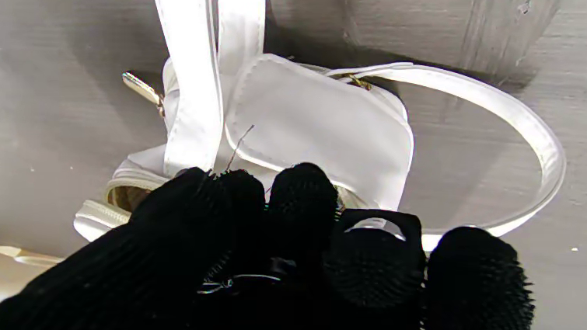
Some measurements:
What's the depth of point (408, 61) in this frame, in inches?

7.7 in

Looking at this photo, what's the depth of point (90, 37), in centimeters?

22.9 cm

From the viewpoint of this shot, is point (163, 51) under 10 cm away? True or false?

false

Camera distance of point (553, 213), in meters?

0.270 m

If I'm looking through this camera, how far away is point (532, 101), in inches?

7.9 in

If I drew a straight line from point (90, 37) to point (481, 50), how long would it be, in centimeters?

19.4 cm

